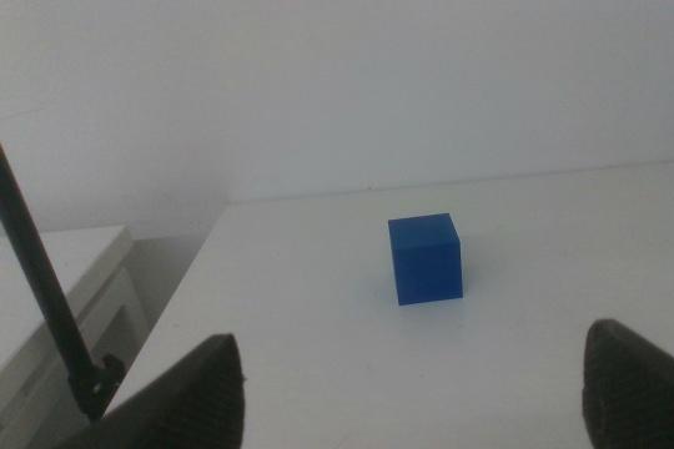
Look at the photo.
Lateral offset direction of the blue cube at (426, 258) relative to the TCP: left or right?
The blue cube at (426, 258)? right.
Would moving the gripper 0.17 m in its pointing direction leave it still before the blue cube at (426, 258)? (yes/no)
yes
